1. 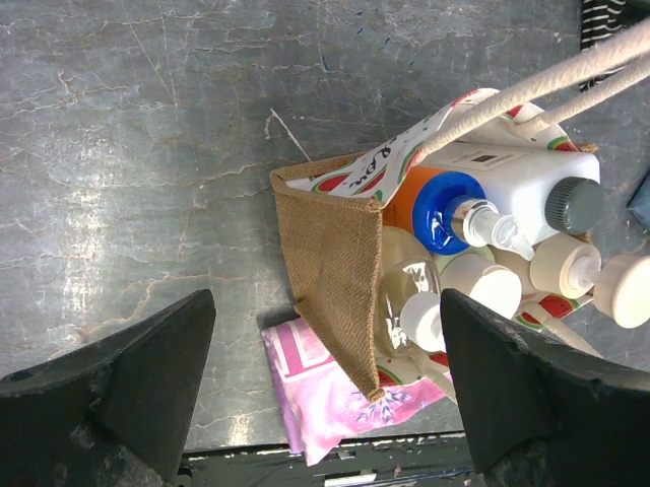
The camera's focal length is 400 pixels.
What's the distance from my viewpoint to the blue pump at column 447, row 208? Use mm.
245 mm

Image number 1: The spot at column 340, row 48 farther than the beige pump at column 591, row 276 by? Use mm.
66 mm

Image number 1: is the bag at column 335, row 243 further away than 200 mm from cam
yes

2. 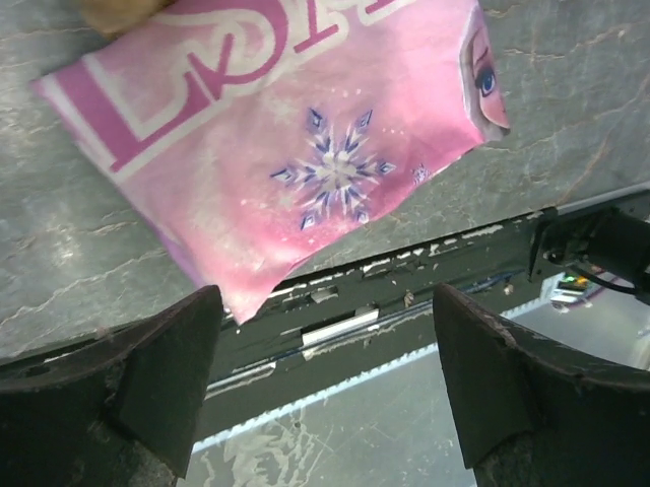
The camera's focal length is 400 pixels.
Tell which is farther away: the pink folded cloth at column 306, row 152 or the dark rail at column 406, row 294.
the dark rail

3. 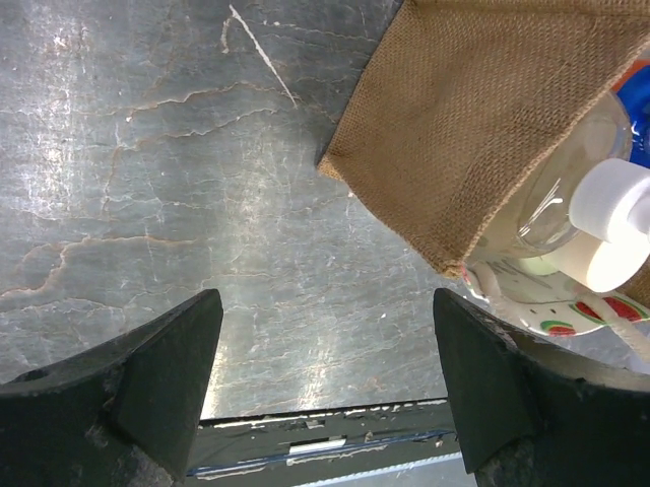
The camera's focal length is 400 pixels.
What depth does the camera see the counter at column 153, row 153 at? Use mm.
242 mm

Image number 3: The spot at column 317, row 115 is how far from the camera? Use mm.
269 mm

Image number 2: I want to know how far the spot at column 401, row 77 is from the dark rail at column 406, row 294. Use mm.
195 mm

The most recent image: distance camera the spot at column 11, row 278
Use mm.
245 mm

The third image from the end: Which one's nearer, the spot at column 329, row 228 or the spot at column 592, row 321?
the spot at column 329, row 228

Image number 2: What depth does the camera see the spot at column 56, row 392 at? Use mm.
63 mm

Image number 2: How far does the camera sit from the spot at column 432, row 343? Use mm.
391 mm

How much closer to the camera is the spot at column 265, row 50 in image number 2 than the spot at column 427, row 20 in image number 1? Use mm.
192 mm

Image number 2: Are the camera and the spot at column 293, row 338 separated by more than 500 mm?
no

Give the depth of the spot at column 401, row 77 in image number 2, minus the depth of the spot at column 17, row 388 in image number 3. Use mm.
139 mm

